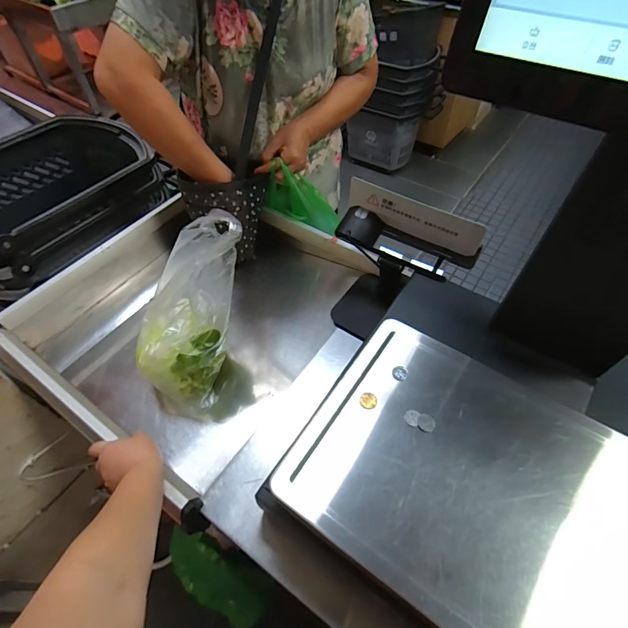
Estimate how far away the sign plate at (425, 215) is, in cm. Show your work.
Opposite edges: (349, 193), (481, 244)
Physical size ~ 23.5 cm
Apparent size = sqrt((481 - 349)**2 + (244 - 193)**2) = 142 px
Focal length ~ 370 px
Distance from the camera = focal length * physical size / apparent size = 370 * 23.5 / 142 = 61.2 cm
